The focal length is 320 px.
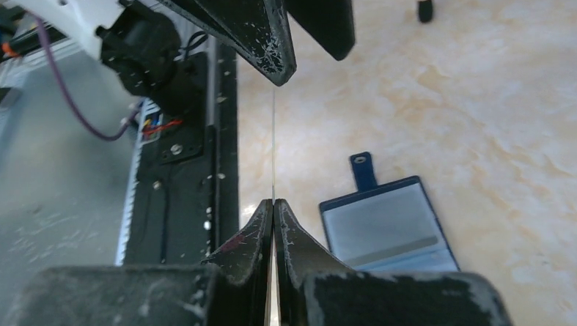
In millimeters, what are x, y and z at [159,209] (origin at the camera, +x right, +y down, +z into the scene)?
(-161, 58, 393)

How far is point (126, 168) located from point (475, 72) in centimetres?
46.3

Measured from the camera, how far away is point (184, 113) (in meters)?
0.449

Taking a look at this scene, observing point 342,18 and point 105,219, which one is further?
point 105,219

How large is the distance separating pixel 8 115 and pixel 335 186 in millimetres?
700

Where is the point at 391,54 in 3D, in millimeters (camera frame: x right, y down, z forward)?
(129, -136, 397)

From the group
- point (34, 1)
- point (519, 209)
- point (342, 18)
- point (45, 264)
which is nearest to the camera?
point (342, 18)

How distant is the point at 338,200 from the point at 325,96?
0.469ft

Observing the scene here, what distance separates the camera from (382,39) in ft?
1.356

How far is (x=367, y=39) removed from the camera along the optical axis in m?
0.423

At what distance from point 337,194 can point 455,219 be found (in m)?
0.111

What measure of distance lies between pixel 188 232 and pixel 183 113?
0.176m

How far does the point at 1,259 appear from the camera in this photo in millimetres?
445

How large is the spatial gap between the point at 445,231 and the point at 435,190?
0.039 metres

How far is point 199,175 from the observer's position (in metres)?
0.403

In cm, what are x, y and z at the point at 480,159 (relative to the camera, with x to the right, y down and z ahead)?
(18.4, -0.3, 30.4)

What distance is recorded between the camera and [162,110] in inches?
17.57

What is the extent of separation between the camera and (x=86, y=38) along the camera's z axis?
1.093 feet

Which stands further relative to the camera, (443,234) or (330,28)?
(443,234)

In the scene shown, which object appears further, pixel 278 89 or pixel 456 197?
pixel 278 89

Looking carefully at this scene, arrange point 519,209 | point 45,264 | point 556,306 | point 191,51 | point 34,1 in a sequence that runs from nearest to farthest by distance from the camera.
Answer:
point 556,306, point 519,209, point 34,1, point 45,264, point 191,51

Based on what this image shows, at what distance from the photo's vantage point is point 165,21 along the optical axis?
0.370m

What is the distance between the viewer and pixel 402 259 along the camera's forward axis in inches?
10.94
